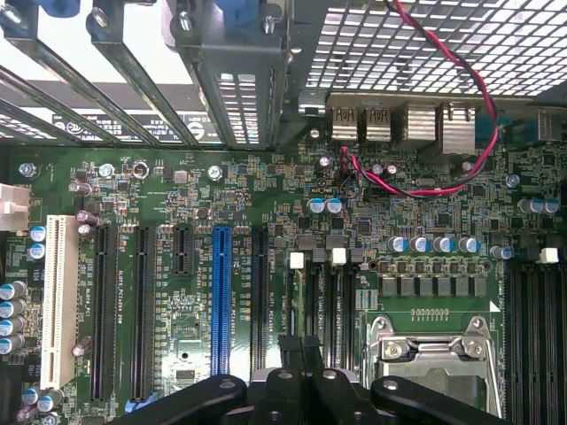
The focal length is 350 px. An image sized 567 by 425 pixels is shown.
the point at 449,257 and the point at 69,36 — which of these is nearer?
the point at 69,36

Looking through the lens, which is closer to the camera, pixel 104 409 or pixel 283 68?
pixel 283 68

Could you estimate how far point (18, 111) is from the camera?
0.137 meters

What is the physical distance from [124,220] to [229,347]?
90 mm

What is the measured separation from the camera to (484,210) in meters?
0.201

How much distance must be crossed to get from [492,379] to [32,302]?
254 mm

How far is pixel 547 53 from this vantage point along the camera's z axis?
0.126 meters

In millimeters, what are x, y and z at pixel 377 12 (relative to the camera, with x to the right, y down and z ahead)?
(28, -61, 103)

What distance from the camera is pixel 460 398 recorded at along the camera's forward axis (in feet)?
0.633

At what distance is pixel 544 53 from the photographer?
12.6cm

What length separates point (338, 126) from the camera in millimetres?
181

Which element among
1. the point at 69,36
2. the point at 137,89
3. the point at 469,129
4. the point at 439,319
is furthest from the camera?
the point at 439,319

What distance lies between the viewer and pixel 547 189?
205mm

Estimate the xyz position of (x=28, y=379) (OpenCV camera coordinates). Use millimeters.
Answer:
(-132, 85, 180)

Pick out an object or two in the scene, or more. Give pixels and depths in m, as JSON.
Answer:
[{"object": "motherboard", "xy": [177, 204], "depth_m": 0.192}]

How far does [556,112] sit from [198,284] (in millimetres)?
209

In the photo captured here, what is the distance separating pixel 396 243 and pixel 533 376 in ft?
0.365

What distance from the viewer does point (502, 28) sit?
0.361 ft
